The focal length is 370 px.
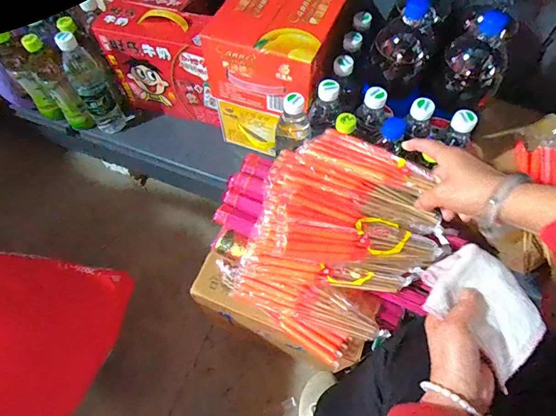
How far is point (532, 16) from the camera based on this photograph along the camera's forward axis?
61.1cm

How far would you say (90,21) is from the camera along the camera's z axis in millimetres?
760

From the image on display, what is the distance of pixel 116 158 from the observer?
1.04 meters

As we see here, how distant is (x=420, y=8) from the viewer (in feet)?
1.73

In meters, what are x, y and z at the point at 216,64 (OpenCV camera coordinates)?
(-0.108, -0.253, 0.643)

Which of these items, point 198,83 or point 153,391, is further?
point 153,391

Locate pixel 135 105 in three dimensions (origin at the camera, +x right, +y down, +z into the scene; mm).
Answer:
(-351, -253, 895)

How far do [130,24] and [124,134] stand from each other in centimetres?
25.8

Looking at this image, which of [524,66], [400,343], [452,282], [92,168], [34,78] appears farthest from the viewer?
[92,168]

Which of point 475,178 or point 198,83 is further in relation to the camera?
point 198,83

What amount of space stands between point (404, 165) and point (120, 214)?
0.92m

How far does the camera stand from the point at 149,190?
106.8cm

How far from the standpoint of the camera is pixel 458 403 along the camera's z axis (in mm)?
329

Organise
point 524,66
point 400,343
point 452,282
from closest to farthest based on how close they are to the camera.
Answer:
point 452,282
point 400,343
point 524,66

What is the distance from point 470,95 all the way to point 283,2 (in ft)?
1.16

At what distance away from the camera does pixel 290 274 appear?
0.56 metres

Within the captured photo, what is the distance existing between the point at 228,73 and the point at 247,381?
0.66 meters

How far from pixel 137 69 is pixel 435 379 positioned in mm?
787

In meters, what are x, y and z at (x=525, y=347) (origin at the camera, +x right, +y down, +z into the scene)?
(0.264, 0.148, 0.389)

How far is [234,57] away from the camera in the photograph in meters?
0.61

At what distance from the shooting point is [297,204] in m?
0.52

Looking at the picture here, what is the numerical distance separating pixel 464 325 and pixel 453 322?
1.2cm
